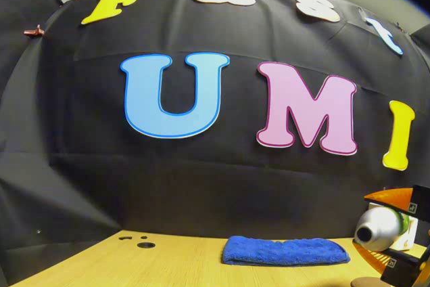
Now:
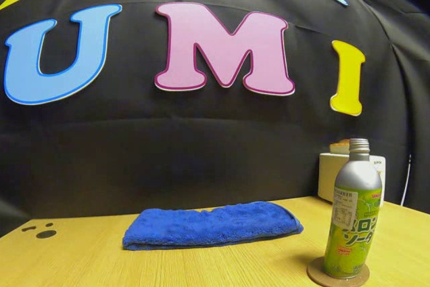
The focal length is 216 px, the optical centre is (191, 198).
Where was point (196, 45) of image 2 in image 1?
[288, 108]
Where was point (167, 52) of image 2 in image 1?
[267, 112]
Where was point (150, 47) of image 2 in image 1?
[253, 103]
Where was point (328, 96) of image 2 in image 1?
[381, 153]
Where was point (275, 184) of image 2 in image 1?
[332, 226]
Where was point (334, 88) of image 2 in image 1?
[387, 146]
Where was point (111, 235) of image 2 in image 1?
[207, 251]
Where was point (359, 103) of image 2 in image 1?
[406, 159]
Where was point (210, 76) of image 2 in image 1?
[297, 137]
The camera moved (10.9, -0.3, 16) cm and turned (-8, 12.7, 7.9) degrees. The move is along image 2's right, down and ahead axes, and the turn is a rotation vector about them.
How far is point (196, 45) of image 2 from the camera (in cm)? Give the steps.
Same point in image 1: (288, 108)
Lens distortion: too large to triangulate
Depth: about 39.6 cm
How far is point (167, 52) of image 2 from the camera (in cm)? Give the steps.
Same point in image 1: (267, 112)
Lens distortion: too large to triangulate
Depth: about 40.0 cm
